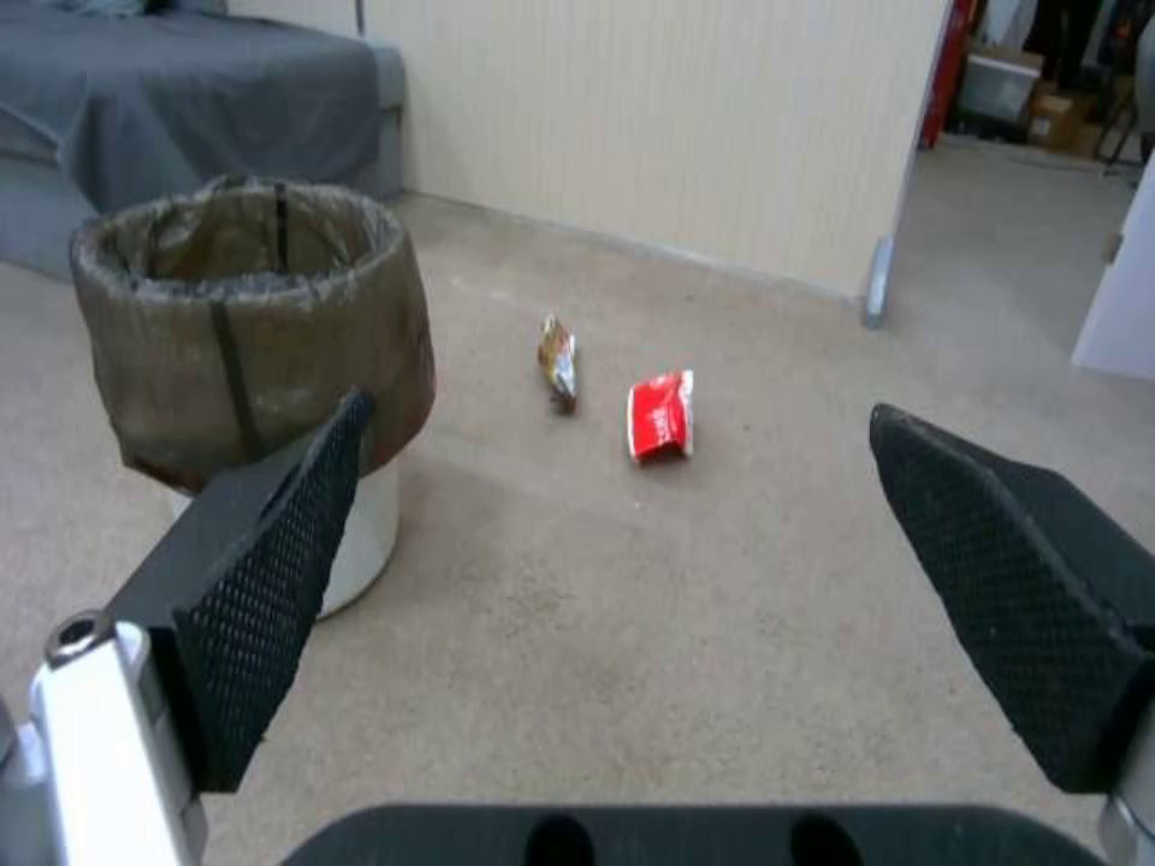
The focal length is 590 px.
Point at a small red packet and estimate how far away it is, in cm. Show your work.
Pixel: (659, 410)
Edges: (627, 416), (692, 416)
Apparent size = 692 − 627 = 65 px
Real size ≈ 9.4 cm
Distance from the camera = focal length × real size / apparent size = 590 × 9.4 / 65 = 85.3 cm
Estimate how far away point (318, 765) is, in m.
0.460
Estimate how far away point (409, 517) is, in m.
0.683
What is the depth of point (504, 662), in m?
0.547
